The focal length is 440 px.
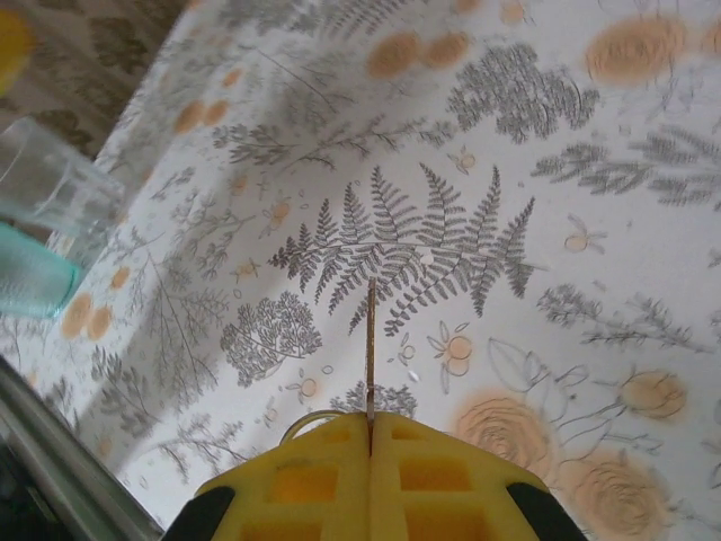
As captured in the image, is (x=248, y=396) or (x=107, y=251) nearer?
(x=248, y=396)

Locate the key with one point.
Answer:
(371, 339)

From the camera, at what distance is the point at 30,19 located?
48.3 centimetres

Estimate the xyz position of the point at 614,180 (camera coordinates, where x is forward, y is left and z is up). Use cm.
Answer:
(18.9, -10.9, 3.9)

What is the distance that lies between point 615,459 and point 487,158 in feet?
0.480

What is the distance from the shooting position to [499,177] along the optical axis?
21.8cm

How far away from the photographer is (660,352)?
0.513ft

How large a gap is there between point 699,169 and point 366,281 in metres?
0.152

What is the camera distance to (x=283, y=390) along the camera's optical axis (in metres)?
0.233

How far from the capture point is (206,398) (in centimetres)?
25.9

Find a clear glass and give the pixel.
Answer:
(51, 182)

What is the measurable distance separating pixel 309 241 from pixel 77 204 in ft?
0.824

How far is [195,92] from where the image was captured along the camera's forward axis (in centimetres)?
42.6

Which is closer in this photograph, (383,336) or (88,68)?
(383,336)

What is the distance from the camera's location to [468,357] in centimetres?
19.1

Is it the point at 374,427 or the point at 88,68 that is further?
the point at 88,68

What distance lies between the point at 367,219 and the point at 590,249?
0.116m

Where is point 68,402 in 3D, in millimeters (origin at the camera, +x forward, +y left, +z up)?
(328, 223, -100)

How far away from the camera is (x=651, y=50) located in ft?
0.670
